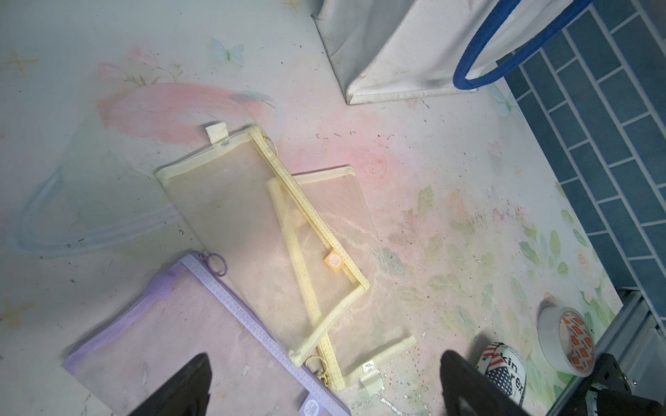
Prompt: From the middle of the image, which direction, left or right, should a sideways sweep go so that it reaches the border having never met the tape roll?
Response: left

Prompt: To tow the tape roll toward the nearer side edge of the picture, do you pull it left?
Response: no

